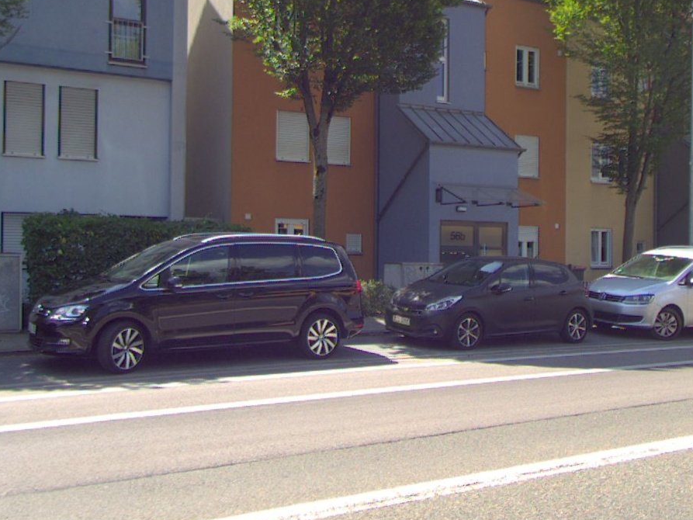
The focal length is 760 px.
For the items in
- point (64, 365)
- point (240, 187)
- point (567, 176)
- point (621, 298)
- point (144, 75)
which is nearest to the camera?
point (64, 365)

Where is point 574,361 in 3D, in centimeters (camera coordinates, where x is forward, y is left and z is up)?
(1029, -303, -129)

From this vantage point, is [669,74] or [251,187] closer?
[251,187]

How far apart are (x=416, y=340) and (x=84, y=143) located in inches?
351

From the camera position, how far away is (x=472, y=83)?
2154 cm

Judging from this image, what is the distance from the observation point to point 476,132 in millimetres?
20161

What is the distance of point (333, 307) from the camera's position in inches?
450

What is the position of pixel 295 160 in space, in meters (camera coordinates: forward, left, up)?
(20.08, 1.36, 2.54)

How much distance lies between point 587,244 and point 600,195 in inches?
64.5

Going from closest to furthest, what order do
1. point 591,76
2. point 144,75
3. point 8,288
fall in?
1. point 8,288
2. point 144,75
3. point 591,76

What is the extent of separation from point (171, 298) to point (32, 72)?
29.1 ft

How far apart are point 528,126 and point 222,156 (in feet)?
33.0

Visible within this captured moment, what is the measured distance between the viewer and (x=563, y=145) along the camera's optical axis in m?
24.7

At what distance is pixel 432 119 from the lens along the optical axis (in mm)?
19968

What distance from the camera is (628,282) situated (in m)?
15.0

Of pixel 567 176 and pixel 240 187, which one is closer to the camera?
pixel 240 187

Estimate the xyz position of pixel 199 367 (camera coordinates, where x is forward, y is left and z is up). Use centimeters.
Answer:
(997, 193, -134)

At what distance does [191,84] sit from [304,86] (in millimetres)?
6257

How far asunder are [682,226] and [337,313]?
1838cm

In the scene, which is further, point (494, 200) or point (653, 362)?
point (494, 200)

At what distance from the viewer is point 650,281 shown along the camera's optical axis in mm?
14925

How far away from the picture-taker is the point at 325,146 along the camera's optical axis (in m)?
20.6

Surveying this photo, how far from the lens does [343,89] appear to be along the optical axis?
1643 centimetres
